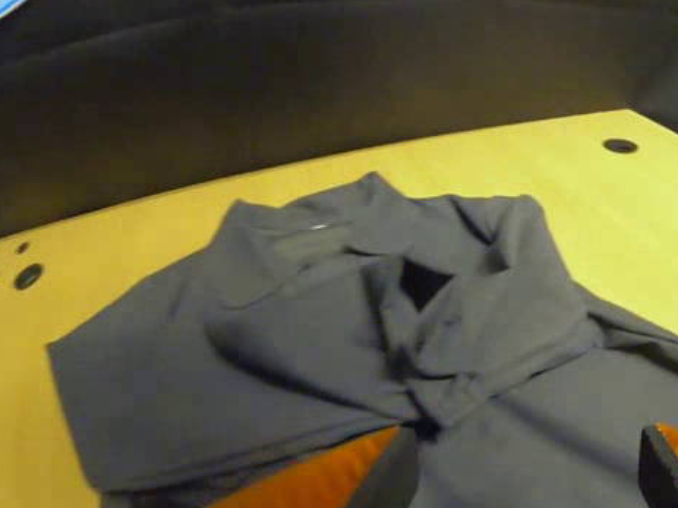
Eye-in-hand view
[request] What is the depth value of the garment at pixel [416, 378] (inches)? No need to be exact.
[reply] approx. 10 inches
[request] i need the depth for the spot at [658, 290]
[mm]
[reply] approx. 329 millimetres
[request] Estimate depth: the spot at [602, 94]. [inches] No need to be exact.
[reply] approx. 24 inches
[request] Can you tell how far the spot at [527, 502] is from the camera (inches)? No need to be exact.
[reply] approx. 8 inches
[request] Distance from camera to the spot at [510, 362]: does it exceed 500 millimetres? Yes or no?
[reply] no
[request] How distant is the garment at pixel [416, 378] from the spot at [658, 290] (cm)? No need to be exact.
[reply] approx. 24 centimetres
